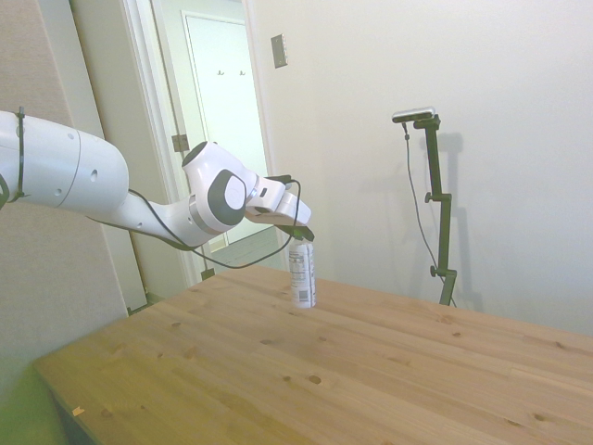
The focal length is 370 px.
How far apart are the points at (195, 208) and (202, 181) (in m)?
0.050
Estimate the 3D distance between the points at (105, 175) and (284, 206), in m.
0.343
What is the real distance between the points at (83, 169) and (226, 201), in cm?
23.3
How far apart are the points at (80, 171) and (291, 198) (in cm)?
38.6
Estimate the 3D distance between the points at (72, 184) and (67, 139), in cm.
5.6
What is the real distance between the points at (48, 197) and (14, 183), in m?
0.041
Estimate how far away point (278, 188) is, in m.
0.733
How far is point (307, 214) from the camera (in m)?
0.764
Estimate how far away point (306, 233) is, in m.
0.867
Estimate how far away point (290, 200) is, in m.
0.743
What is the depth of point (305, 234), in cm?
86.5
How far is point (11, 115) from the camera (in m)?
0.424
